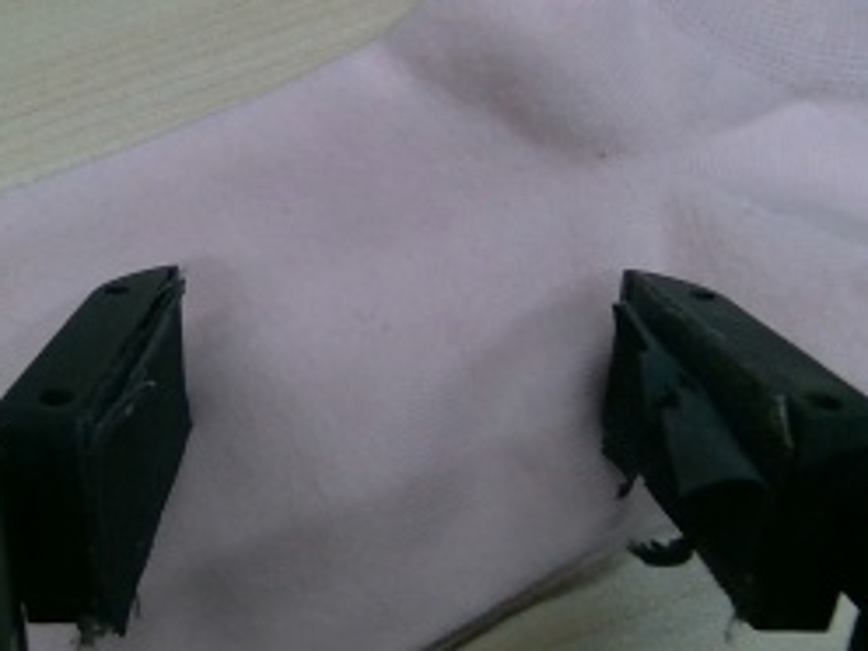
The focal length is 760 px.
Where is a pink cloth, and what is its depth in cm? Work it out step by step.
Pixel: (645, 103)
Edges: (220, 114), (426, 646)
Apparent size = √((426 - 220)² + (646 - 114)²) = 570 px
Actual size ≈ 8.3 cm
Distance from the camera = focal length × actual size / apparent size = 760 × 8.3 / 570 = 11.1 cm
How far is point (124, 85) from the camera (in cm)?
12.4
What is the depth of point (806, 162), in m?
0.107
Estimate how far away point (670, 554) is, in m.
0.104
